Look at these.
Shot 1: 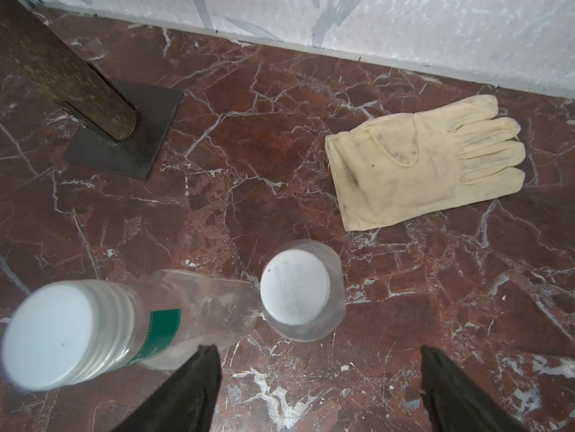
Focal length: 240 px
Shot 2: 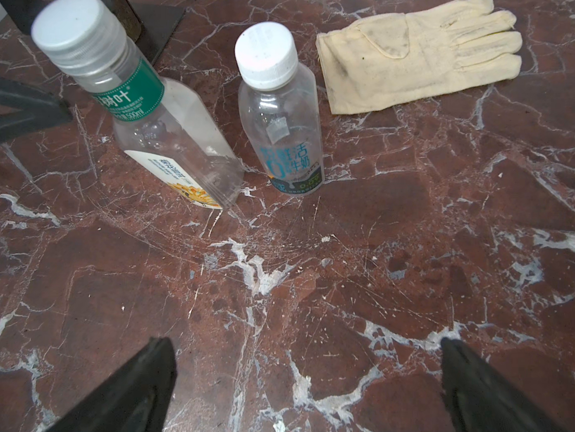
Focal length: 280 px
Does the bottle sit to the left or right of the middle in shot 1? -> left
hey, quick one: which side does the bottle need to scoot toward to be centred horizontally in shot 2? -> right
